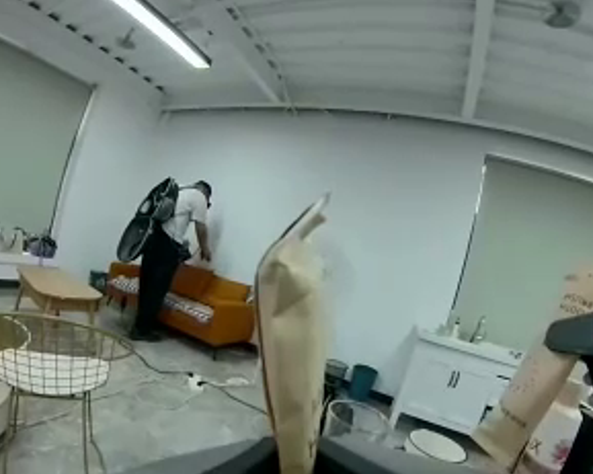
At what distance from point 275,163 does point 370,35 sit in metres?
1.66

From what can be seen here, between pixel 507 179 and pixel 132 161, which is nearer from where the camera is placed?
pixel 507 179

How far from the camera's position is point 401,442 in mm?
1850

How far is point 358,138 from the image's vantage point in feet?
10.62

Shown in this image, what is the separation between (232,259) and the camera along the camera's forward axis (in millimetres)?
3470

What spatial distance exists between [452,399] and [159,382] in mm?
2145

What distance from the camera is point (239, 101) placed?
12.210ft

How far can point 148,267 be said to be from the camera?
2.68m

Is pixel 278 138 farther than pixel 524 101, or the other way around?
pixel 278 138

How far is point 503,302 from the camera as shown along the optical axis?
2496 millimetres

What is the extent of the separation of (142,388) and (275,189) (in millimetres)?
2415

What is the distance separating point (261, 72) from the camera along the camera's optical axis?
9.856 ft

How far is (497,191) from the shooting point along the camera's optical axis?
2708 mm

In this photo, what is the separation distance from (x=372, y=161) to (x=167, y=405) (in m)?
2.81

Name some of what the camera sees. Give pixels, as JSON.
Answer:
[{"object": "tan paper wrapper", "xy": [294, 384]}]

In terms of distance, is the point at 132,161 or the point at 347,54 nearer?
the point at 347,54

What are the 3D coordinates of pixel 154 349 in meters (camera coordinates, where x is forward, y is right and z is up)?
(2.414, -1.232, -0.950)

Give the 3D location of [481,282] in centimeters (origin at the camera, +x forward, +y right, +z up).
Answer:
(261.1, 170.8, -37.4)
